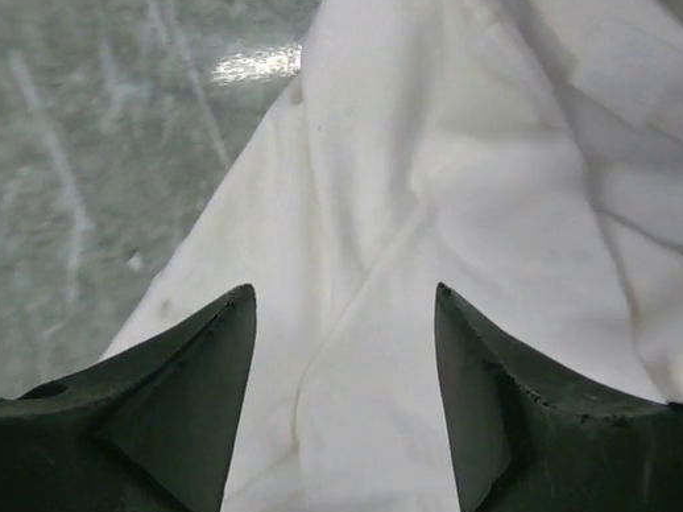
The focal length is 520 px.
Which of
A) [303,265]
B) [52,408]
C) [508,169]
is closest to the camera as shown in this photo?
[52,408]

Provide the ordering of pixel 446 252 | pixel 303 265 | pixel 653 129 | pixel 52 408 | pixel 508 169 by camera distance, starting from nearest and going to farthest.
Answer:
pixel 52 408 → pixel 653 129 → pixel 508 169 → pixel 446 252 → pixel 303 265

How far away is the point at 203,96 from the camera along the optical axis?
240 mm

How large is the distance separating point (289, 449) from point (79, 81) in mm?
234

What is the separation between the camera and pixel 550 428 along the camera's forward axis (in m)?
0.056

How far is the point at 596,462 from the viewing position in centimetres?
4.9

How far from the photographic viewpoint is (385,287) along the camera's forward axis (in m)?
0.244

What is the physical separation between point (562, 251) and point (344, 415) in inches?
5.82

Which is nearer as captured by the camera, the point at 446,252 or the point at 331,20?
the point at 331,20

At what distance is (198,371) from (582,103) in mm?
159

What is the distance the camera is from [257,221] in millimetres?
257

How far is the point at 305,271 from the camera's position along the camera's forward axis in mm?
258

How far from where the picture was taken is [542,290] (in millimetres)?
215

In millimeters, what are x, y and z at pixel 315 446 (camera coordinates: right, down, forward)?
(-15, 110, 305)

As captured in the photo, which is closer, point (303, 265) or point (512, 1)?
point (512, 1)

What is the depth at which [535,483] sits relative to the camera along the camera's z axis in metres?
0.062

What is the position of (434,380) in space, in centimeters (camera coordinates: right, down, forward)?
(4.6, 6.1, 25.4)

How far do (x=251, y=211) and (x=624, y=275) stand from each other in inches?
6.62

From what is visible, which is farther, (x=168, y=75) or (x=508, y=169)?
(x=168, y=75)

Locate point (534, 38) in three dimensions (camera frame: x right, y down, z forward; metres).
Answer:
(0.069, -0.077, 0.179)

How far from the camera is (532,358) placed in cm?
9.2

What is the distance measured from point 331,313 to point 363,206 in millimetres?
61

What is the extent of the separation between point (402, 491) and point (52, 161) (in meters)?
0.270
